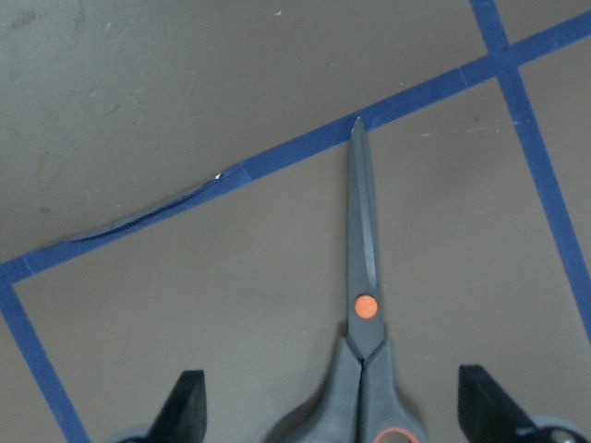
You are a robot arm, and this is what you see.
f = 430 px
Does the scissors at 362,304 appear on the right-hand side relative to the gripper?
Options: No | Yes
Yes

What forward distance along the gripper's axis separates the fingertips from the scissors at 362,304?
Options: 29 mm | 56 mm
29 mm

In camera terms, does the TCP go up or down to point at the scissors at 362,304?
Options: down | up
up

